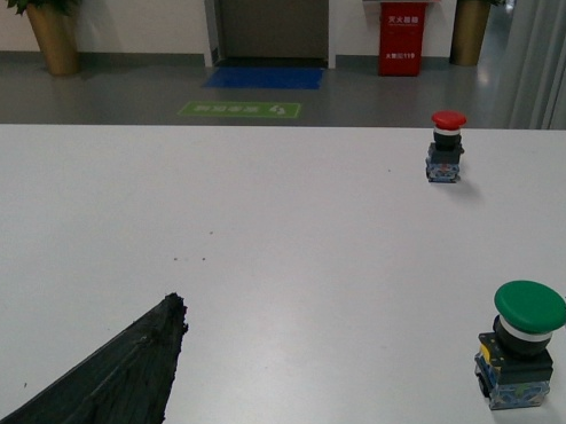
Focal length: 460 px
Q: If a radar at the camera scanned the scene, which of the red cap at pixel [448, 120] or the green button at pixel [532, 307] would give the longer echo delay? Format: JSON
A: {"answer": "the red cap"}
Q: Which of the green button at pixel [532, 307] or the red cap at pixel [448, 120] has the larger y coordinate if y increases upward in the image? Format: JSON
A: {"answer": "the red cap"}
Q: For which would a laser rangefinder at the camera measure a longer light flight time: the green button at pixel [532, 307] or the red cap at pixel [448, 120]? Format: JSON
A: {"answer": "the red cap"}
